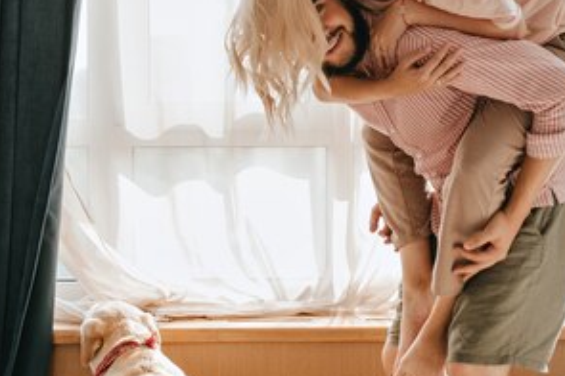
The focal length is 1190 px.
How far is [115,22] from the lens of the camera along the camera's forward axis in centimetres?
291

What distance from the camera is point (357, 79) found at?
209cm

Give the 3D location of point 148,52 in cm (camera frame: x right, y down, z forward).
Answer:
(-33, -33, 291)

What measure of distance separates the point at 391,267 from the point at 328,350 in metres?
0.27

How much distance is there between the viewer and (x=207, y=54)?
290cm

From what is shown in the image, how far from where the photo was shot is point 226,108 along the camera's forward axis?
2.90 m

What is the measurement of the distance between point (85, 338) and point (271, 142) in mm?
742

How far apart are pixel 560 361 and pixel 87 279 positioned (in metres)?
1.13

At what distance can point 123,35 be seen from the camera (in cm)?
291

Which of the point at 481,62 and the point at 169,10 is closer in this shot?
the point at 481,62

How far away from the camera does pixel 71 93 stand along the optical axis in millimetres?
2926

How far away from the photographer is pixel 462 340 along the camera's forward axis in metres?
2.18

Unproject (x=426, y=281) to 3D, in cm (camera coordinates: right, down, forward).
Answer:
(28, 18, 235)

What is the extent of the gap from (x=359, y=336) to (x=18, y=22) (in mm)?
1063

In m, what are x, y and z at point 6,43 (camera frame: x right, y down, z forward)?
(-0.63, -0.33, 2.75)

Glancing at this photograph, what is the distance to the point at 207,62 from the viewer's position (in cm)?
290

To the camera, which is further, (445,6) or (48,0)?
(48,0)

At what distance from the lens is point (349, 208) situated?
114 inches

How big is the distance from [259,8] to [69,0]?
0.99 metres

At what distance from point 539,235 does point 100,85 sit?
4.02ft

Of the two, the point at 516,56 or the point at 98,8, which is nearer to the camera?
the point at 516,56
